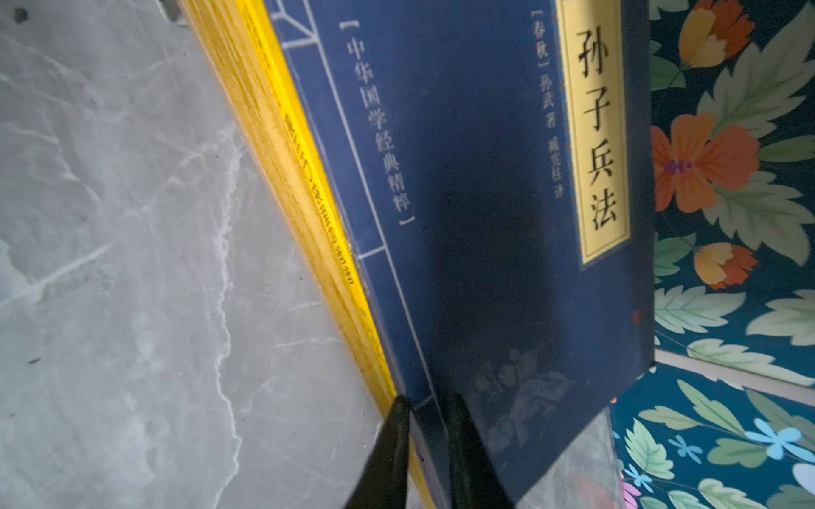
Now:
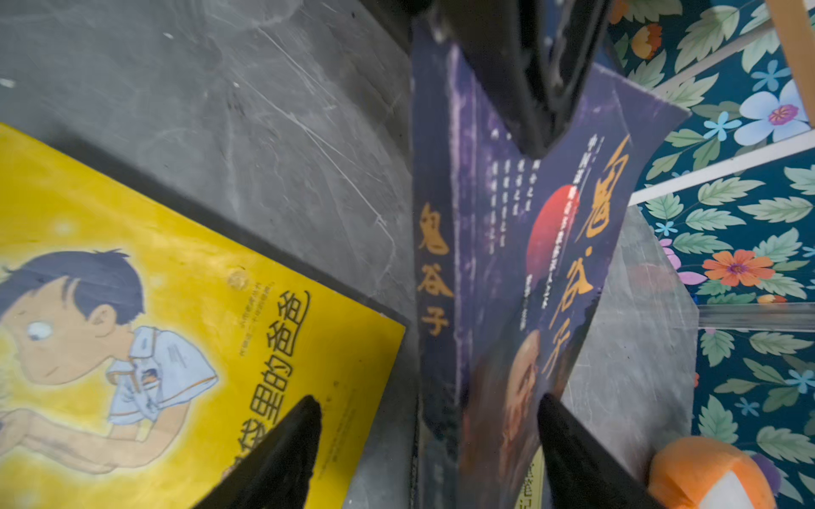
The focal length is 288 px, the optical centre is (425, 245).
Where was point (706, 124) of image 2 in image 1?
[756, 418]
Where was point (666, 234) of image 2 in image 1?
[637, 484]
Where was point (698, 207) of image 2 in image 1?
[692, 491]
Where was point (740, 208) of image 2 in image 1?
out of view
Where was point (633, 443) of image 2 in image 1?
out of view
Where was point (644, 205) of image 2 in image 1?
[623, 436]
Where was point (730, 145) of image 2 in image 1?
[779, 467]
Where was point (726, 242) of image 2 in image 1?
out of view
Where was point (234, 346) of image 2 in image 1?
out of view
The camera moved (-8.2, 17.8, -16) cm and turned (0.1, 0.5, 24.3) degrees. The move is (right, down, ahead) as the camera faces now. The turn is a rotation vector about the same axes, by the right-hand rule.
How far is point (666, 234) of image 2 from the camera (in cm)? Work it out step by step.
In image 1: (637, 484)
Lens distortion: small, but non-square pixels can throw off triangulation
Estimated depth: about 54.9 cm
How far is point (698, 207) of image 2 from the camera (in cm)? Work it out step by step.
In image 1: (692, 491)
Lens distortion: small, but non-square pixels can throw off triangulation
Estimated depth: about 49.0 cm
